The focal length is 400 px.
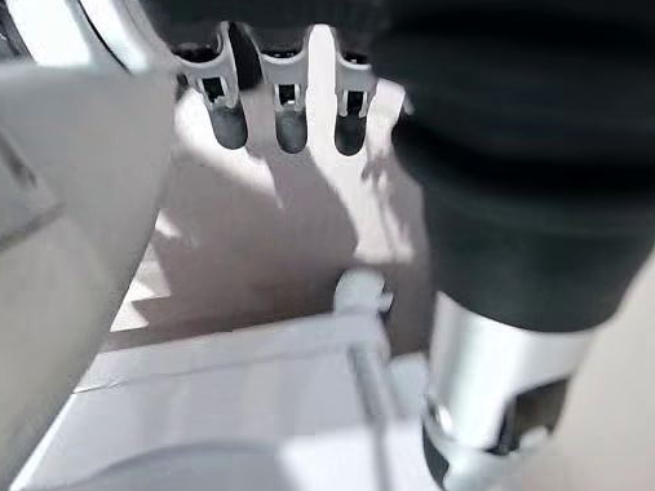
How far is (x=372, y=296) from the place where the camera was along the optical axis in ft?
2.393

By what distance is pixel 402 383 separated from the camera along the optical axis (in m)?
0.542

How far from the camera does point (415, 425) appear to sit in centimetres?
47.6

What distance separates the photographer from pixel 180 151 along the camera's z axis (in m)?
0.657
